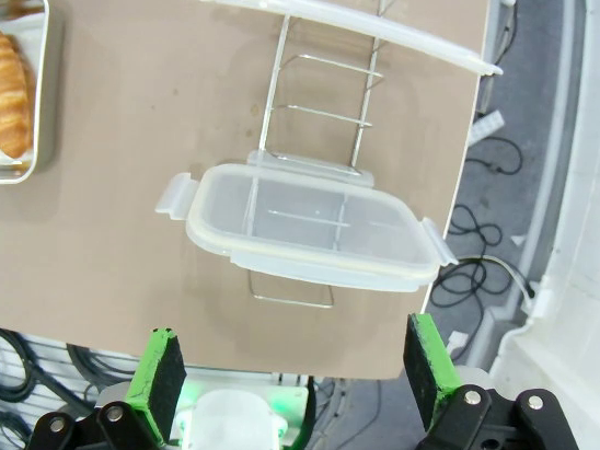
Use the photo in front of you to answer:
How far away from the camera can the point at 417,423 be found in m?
1.645

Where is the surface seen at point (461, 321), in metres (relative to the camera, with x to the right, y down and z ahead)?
(0.677, 0.399, 1.540)

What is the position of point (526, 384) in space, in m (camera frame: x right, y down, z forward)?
(0.937, 0.653, 1.366)

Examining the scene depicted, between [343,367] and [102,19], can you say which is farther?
[343,367]

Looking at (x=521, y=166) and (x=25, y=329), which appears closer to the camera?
(x=25, y=329)

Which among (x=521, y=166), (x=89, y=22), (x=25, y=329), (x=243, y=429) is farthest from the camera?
(x=521, y=166)

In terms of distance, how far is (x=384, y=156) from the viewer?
15.78 inches

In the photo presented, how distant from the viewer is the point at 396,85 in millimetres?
388

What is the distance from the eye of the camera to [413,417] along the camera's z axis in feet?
5.361

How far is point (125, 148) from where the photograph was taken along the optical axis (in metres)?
0.361

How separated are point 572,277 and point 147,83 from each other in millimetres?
1544

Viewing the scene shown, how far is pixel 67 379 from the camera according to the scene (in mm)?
552

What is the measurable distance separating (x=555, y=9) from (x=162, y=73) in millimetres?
1735

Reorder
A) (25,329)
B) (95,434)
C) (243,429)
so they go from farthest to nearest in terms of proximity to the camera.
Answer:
(243,429) → (25,329) → (95,434)

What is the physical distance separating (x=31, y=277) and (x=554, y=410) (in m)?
0.464

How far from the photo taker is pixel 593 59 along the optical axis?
1.174m

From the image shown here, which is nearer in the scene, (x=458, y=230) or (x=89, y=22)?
(x=89, y=22)

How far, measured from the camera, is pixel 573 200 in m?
1.301

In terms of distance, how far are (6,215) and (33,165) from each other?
0.091 m

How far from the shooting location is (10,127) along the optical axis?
299 mm

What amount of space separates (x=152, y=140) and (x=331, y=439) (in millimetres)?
1633

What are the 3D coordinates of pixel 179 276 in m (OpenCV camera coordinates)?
(-0.124, 0.052, 0.393)

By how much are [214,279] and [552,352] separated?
4.888 ft
